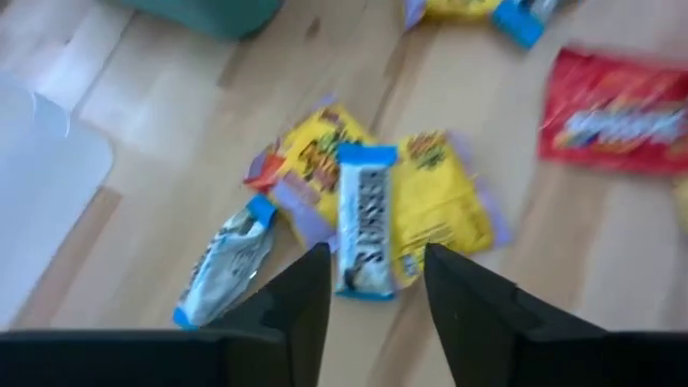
the spot at (27, 144) minus the blue-white candy located at (363, 233) depth: 63mm.
the red candy located at (621, 111) depth value: 198mm.
the spot at (203, 56) distance from viewpoint: 253mm.
